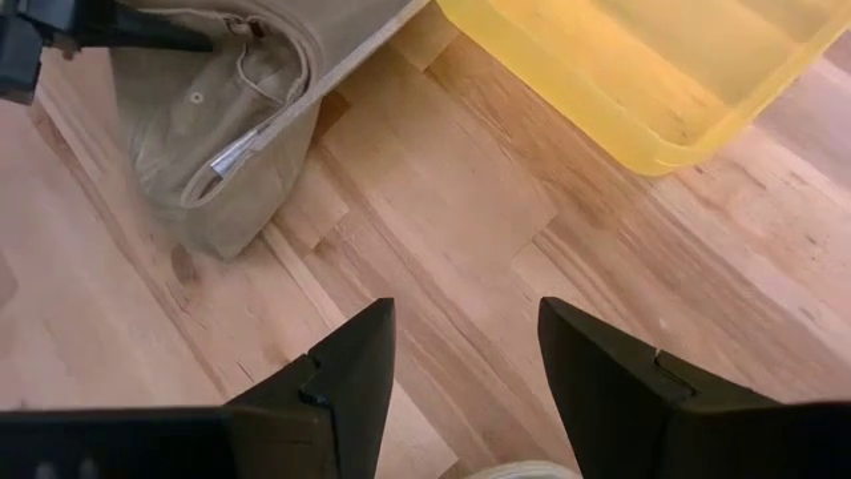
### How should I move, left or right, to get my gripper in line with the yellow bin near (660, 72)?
right

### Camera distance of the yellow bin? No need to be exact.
about 22 centimetres

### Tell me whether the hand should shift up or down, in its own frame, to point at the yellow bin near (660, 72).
up

